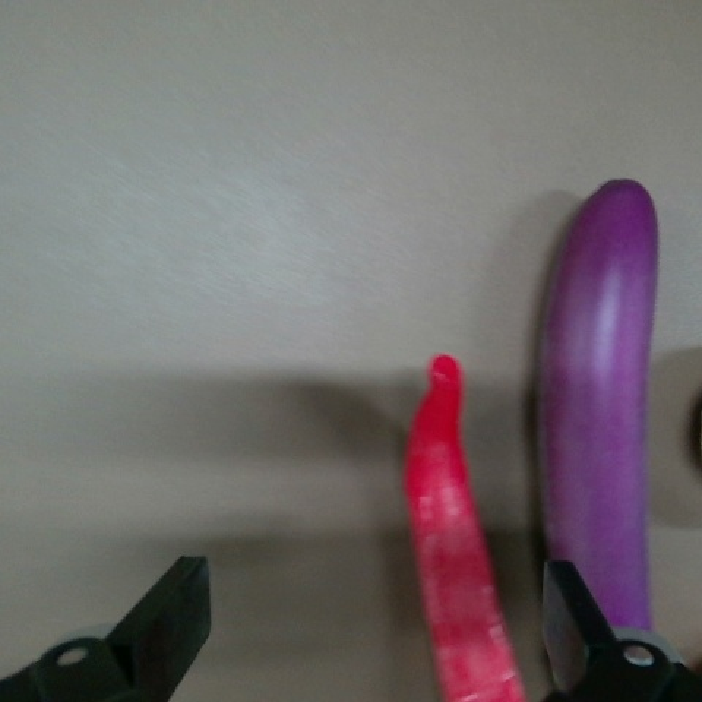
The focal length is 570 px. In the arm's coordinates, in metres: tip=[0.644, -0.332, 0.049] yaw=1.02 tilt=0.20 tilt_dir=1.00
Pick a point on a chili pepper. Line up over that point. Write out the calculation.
Chili pepper: pixel (476, 664)
Spot straight below the gripper: (359, 506)
Offset right in the image ≈ 0.038 m
Offset up in the image ≈ -0.054 m
Image right, in the arm's axes = (cos(yaw), sin(yaw)) = (cos(1.02), sin(1.02)) = (0.523, 0.852)
Image up, in the arm's axes = (-sin(yaw), cos(yaw)) = (-0.852, 0.523)
Move = offset right * image right + offset up * image up = 0.038 * (0.523, 0.852) + (-0.054) * (-0.852, 0.523) = (0.066, 0.004) m
New position = tip + move = (0.644, -0.332) + (0.066, 0.004) = (0.710, -0.328) m
Distance to move = sqrt(0.066^2 + 0.004^2) = 0.066 m
Lined up before moving (within 0.02 m)? 0.066 >= 0.02, so no
